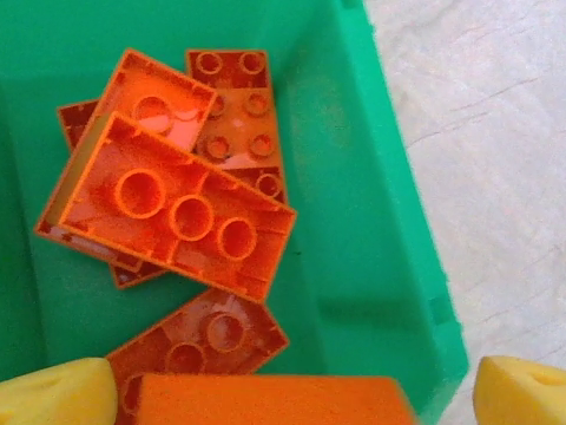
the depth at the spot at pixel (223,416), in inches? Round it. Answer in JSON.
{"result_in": 3}
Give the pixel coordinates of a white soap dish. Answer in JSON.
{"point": null}
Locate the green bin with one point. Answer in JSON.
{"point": [374, 148]}
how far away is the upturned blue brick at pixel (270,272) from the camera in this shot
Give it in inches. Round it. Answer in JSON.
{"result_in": null}
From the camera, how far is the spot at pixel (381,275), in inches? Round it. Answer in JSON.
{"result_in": 5}
